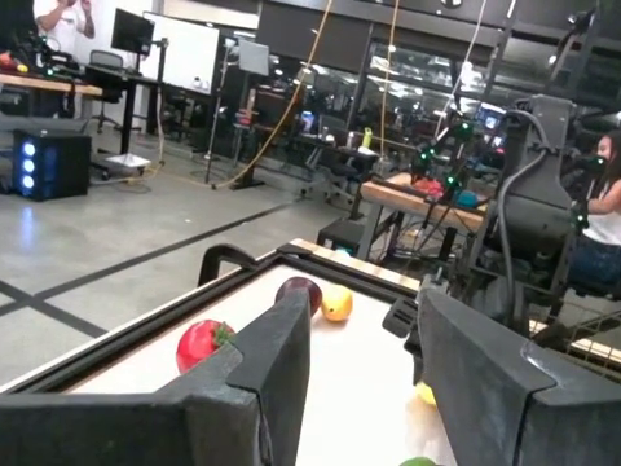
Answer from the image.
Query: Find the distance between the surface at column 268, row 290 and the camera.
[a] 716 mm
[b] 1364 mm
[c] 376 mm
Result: [a] 716 mm
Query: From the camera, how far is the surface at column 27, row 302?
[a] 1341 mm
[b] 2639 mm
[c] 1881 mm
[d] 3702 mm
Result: [c] 1881 mm
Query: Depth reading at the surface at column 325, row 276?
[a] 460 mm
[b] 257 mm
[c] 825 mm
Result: [c] 825 mm
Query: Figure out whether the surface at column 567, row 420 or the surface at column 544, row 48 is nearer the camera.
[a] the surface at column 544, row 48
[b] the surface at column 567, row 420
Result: [b] the surface at column 567, row 420
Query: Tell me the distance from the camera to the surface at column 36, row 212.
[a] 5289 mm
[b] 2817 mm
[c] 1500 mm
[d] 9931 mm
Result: [b] 2817 mm
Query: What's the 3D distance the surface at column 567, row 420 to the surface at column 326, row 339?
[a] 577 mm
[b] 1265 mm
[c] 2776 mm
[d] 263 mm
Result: [a] 577 mm
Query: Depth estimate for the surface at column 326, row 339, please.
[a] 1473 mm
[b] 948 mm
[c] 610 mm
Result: [c] 610 mm
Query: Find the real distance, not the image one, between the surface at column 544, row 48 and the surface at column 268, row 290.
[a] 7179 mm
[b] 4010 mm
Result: [b] 4010 mm
